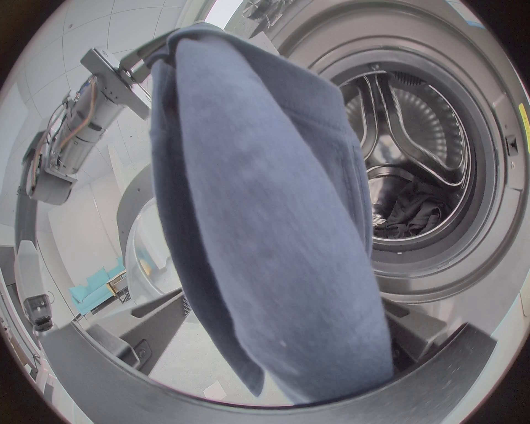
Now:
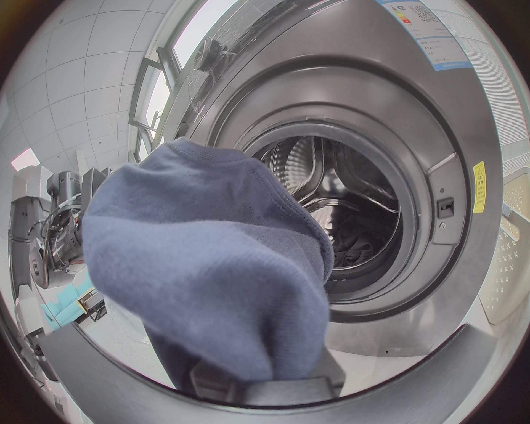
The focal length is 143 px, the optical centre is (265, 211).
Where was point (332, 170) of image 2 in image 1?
[383, 135]
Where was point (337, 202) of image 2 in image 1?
[390, 171]
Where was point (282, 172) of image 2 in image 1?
hidden
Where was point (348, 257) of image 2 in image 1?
[414, 226]
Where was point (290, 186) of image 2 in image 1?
hidden
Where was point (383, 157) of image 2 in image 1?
moved
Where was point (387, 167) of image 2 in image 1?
moved
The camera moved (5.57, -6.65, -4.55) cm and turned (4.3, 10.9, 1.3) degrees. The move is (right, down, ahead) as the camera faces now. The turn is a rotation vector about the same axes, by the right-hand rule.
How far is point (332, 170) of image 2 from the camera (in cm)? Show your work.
In image 1: (383, 135)
Lens distortion: too large to triangulate
Depth ≈ 39.9 cm
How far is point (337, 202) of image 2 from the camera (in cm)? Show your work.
In image 1: (390, 171)
Lens distortion: too large to triangulate
Depth ≈ 43.5 cm
